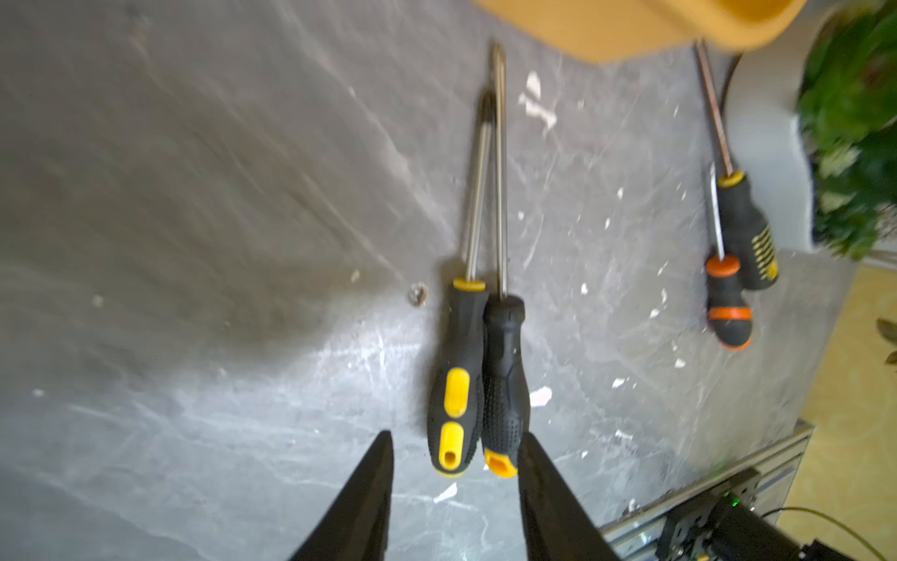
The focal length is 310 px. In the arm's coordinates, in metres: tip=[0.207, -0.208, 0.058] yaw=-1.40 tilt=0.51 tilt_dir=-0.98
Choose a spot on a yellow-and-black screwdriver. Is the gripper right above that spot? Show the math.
Yellow-and-black screwdriver: pixel (453, 378)
Spot straight below the gripper: (396, 361)
Error right in the image ≈ 0.020 m
Error up in the image ≈ -0.003 m
Image right, in the arm's axes = (cos(yaw), sin(yaw)) = (cos(-1.40), sin(-1.40)) = (0.170, -0.985)
Image up, in the arm's axes = (-sin(yaw), cos(yaw)) = (0.985, 0.170)
Move = error right × image right + error up × image up = 0.020 × (0.170, -0.985) + (-0.003) × (0.985, 0.170) = (0.000, -0.020) m
Goal = tip + move = (0.207, -0.208) + (0.000, -0.020) = (0.207, -0.228) m
Distance to move = √(0.000² + (-0.020)²) = 0.02000 m
Lined up (within 0.02 m)? 0.02000 ≥ 0.02, so no
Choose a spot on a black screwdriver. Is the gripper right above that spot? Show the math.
Black screwdriver: pixel (504, 378)
Spot straight below the gripper: (396, 361)
Error right in the image ≈ 0.045 m
Error up in the image ≈ -0.010 m
Image right, in the arm's axes = (cos(yaw), sin(yaw)) = (cos(-1.40), sin(-1.40)) = (0.170, -0.985)
Image up, in the arm's axes = (-sin(yaw), cos(yaw)) = (0.985, 0.170)
Move = error right × image right + error up × image up = 0.045 × (0.170, -0.985) + (-0.010) × (0.985, 0.170) = (-0.002, -0.046) m
Goal = tip + move = (0.207, -0.208) + (-0.002, -0.046) = (0.205, -0.254) m
Distance to move = √((-0.002)² + (-0.046)²) = 0.046 m
Lined up (within 0.02 m)? 0.046 ≥ 0.02, so no
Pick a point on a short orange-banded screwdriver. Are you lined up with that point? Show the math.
Short orange-banded screwdriver: pixel (729, 305)
Spot straight below the gripper: (396, 361)
Error right in the image ≈ 0.264 m
Error up in the image ≈ -0.017 m (as if seen from straight overhead; perspective puts the point's pixel above the landing spot)
Image right, in the arm's axes = (cos(yaw), sin(yaw)) = (cos(-1.40), sin(-1.40)) = (0.170, -0.985)
Image up, in the arm's axes = (-sin(yaw), cos(yaw)) = (0.985, 0.170)
Move = error right × image right + error up × image up = 0.264 × (0.170, -0.985) + (-0.017) × (0.985, 0.170) = (0.028, -0.263) m
Goal = tip + move = (0.207, -0.208) + (0.028, -0.263) = (0.235, -0.471) m
Distance to move = √(0.028² + (-0.263)²) = 0.264 m
Lined up (within 0.02 m)? 0.264 ≥ 0.02, so no
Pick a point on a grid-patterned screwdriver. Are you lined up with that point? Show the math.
Grid-patterned screwdriver: pixel (747, 233)
Spot straight below the gripper: (396, 361)
Error right in the image ≈ 0.254 m
Error up in the image ≈ 0.038 m
Image right, in the arm's axes = (cos(yaw), sin(yaw)) = (cos(-1.40), sin(-1.40)) = (0.170, -0.985)
Image up, in the arm's axes = (-sin(yaw), cos(yaw)) = (0.985, 0.170)
Move = error right × image right + error up × image up = 0.254 × (0.170, -0.985) + 0.038 × (0.985, 0.170) = (0.081, -0.244) m
Goal = tip + move = (0.207, -0.208) + (0.081, -0.244) = (0.288, -0.452) m
Distance to move = √(0.081² + (-0.244)²) = 0.257 m
Lined up (within 0.02 m)? 0.257 ≥ 0.02, so no
